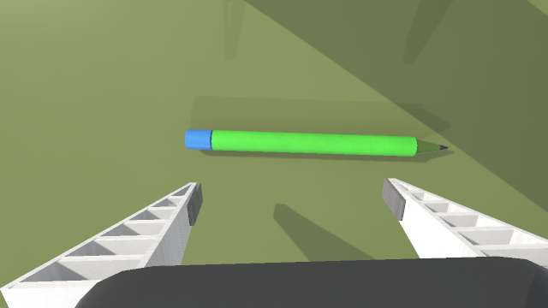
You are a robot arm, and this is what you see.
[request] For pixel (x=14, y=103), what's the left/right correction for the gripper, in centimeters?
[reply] Roughly 15.0 cm left for pixel (x=14, y=103).
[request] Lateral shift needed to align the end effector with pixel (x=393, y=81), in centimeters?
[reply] Roughly 5.7 cm right.
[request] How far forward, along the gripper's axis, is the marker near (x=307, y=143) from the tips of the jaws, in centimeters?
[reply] 2.4 cm ahead.
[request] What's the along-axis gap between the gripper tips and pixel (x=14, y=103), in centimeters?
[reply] Roughly 4.0 cm.
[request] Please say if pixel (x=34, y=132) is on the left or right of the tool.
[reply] Going by the photo, left.
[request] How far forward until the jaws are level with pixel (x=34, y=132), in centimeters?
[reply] Around 3.8 cm to go.
